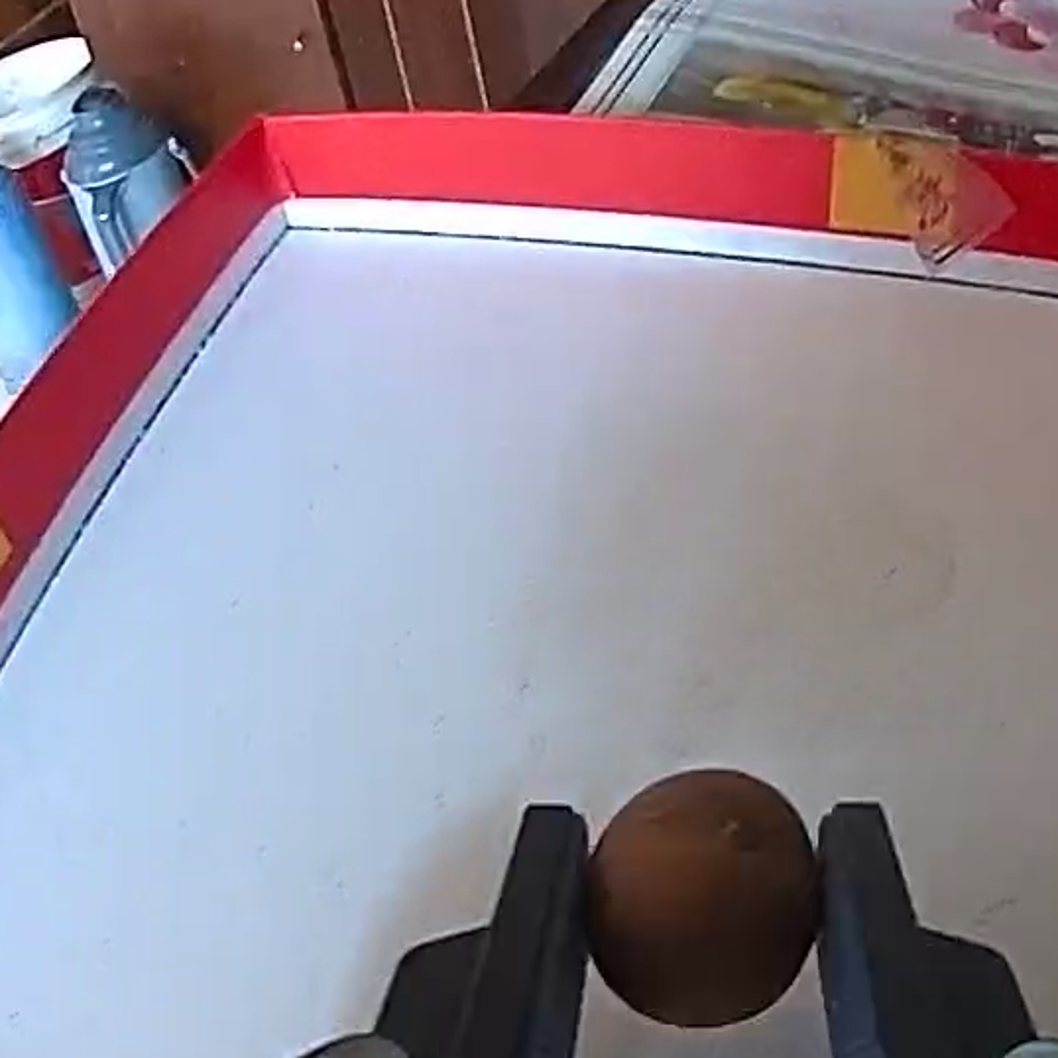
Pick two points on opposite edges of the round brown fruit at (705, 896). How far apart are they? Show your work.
Physical span ~ 2.5 cm
Opposite edges: (705, 767), (705, 1029)
Span in the image = 1029 - 767 = 262 px
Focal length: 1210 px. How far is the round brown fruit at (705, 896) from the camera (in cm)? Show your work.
Depth = focal length * physical span / span in the image = 1210 * 2.5 / 262 = 11.5 cm
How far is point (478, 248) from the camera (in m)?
0.243
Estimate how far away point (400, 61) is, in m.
1.407
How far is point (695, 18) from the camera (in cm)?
32.4
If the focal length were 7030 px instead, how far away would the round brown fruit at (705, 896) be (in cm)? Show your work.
Depth = focal length * physical span / span in the image = 7030 * 2.5 / 262 = 67.1 cm
